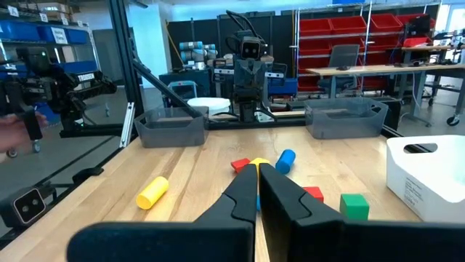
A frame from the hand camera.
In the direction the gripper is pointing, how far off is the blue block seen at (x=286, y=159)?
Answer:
32.9 cm
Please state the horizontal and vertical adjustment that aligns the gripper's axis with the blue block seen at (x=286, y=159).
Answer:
9.6 cm right / 16.1 cm down
